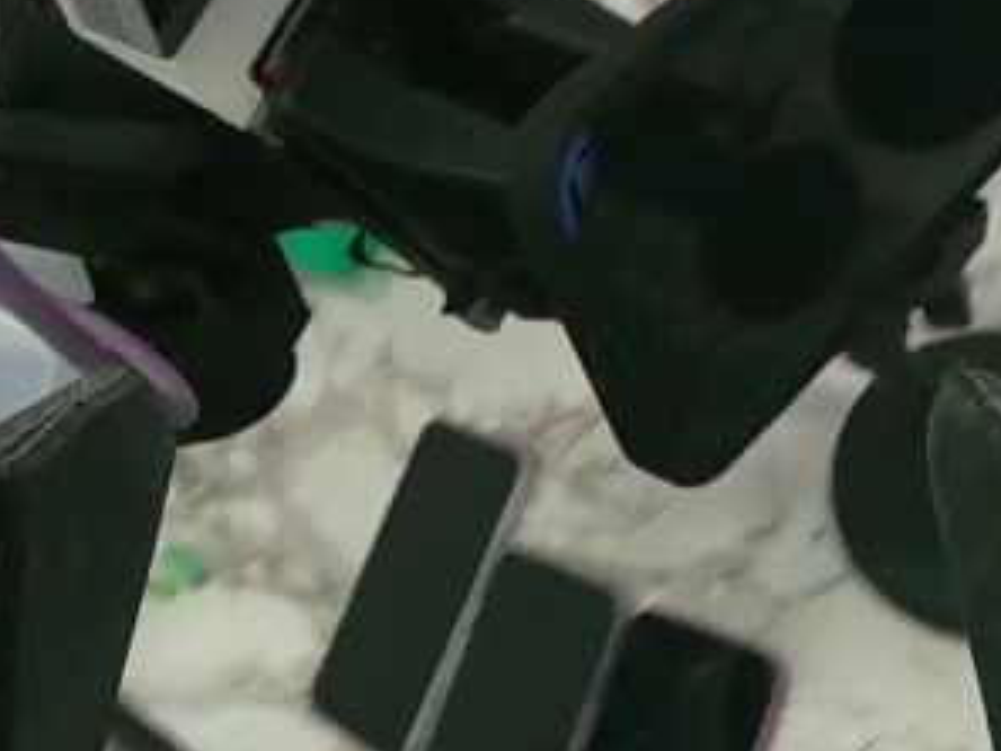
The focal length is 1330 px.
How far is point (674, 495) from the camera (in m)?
0.551
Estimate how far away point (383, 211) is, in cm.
33.9
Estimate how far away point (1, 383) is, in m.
0.395
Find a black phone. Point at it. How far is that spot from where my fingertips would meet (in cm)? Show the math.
Where the fingertips would meet: pixel (539, 400), depth ~ 14.9 cm
Black phone: pixel (441, 522), depth ~ 60.7 cm
Ahead = object depth - fingertip depth = 60.7 - 14.9 = 45.8 cm
Right of the fingertips ~ -6.3 cm
Down from the fingertips ~ 11.6 cm
Straight-line distance = sqrt(ahead**2 + right**2 + down**2) = sqrt(45.8**2 + (-6.3)**2 + 11.6**2) = 47.7 cm
